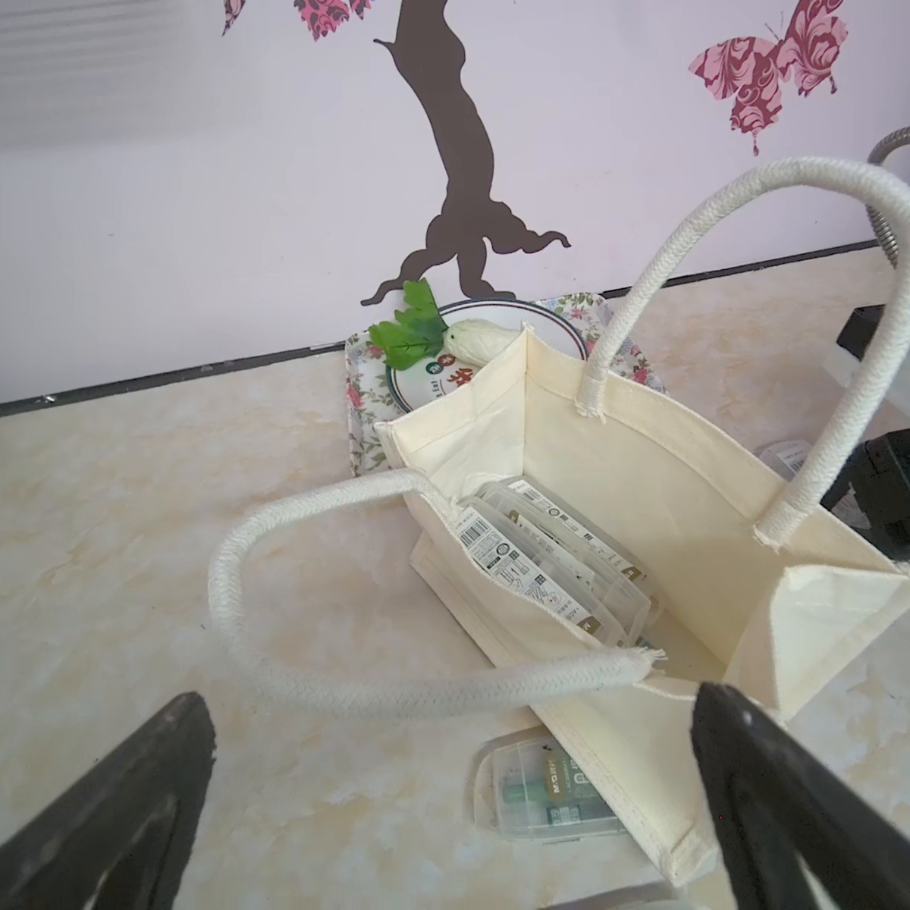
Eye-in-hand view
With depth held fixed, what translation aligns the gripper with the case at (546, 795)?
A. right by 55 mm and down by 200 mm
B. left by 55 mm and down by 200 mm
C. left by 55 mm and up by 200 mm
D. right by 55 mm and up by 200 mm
A.
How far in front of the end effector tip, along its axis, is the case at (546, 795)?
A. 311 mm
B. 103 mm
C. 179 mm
B.
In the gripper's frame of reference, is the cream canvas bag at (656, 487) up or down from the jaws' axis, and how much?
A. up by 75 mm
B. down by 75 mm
B.
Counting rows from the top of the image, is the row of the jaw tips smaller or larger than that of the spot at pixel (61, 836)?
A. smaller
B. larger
A.
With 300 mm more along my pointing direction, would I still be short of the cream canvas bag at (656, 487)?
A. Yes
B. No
B.
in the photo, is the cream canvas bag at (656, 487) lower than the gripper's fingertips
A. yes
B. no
B.
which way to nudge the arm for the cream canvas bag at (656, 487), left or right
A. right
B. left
A.
